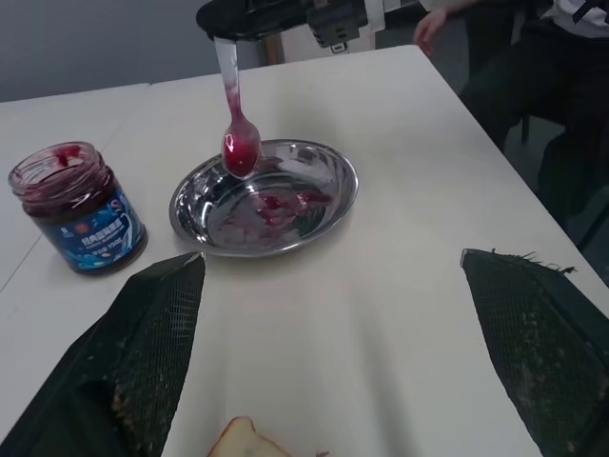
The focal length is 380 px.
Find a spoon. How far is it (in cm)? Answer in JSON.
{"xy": [240, 150], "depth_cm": 25.8}
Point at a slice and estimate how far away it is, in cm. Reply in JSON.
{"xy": [249, 440], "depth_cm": 16.0}
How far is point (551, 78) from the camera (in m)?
0.888
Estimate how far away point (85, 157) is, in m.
0.249
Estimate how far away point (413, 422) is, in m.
0.170
